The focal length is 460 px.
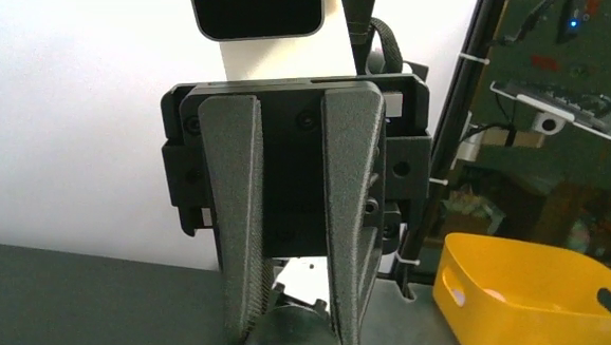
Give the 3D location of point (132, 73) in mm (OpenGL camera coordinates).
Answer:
(-253, 145, -660)

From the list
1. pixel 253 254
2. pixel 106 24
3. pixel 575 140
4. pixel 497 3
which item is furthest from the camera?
pixel 575 140

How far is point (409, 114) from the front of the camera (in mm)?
189

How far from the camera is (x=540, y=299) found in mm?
851

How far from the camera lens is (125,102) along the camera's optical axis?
0.675m

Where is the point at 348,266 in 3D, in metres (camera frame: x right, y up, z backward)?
(0.012, -0.026, -0.127)

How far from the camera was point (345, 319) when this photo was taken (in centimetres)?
12.2

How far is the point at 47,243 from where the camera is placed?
29.06 inches

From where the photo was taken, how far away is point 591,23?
2.486 meters

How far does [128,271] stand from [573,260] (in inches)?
30.23

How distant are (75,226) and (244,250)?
2.308ft

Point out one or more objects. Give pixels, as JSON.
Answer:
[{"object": "yellow bin", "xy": [541, 299]}]

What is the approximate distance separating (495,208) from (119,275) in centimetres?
267.9

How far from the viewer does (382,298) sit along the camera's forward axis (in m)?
0.789

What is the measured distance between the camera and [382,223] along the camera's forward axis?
6.80 inches

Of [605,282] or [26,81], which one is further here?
[605,282]

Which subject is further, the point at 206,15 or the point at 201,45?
the point at 201,45

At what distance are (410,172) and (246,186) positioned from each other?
2.98 inches
